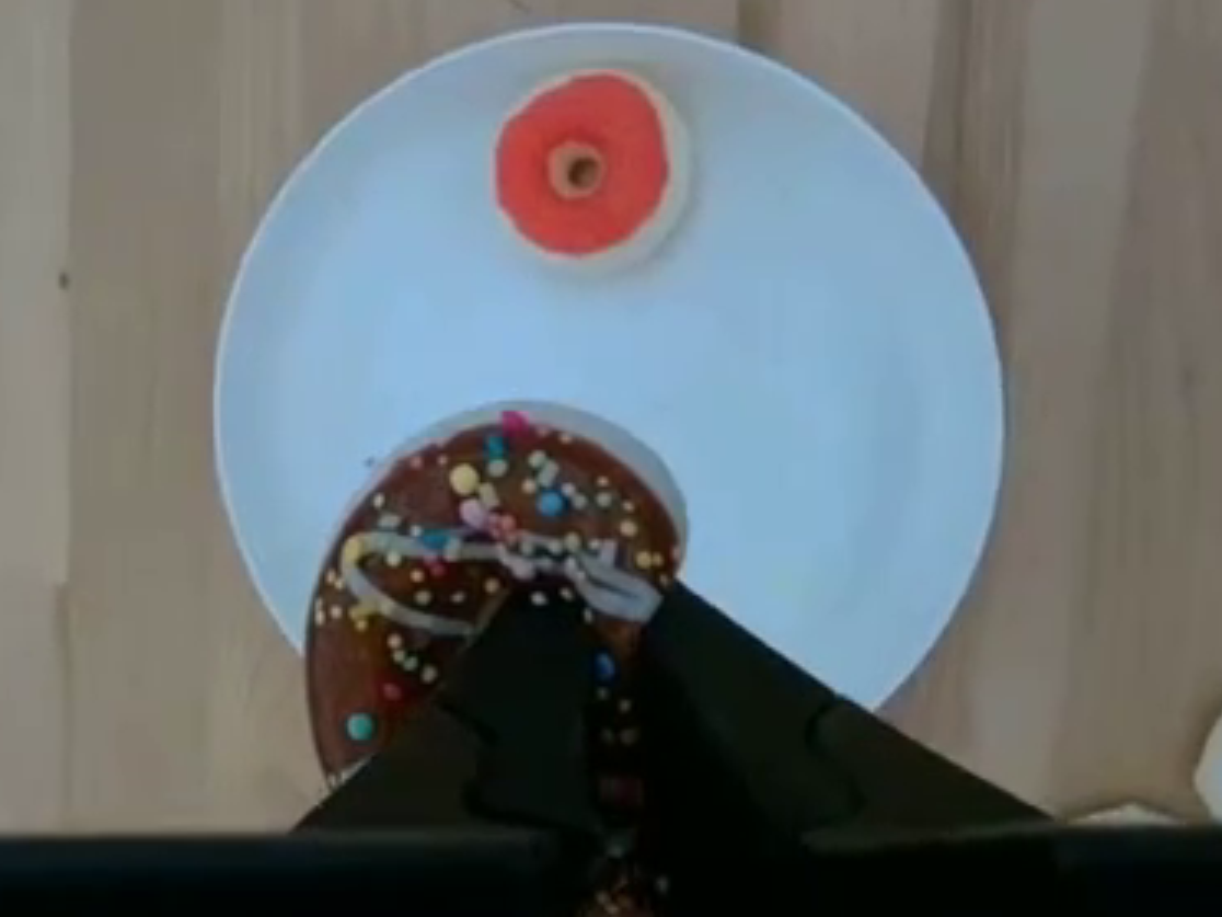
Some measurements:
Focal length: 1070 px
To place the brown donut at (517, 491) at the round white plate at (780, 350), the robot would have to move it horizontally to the right in the image.
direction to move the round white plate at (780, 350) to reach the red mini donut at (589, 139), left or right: left
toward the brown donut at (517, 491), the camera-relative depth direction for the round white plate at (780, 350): closer
